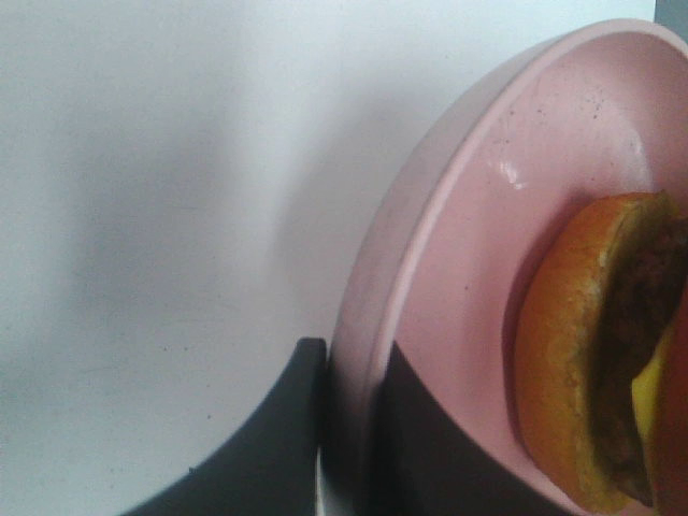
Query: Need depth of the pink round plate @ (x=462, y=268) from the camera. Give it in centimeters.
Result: 14.8 centimeters
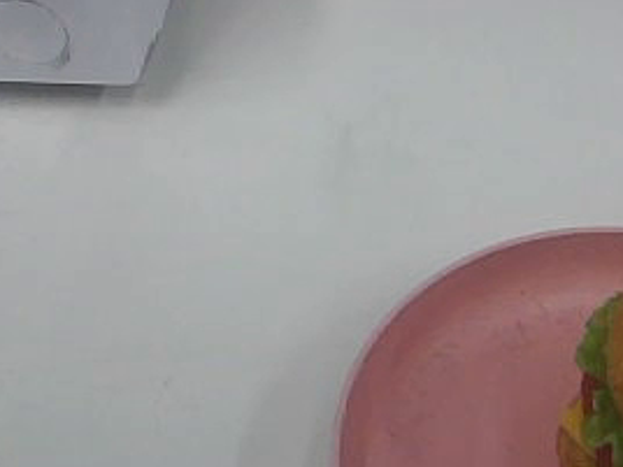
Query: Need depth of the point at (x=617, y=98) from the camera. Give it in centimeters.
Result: 52.6 centimeters
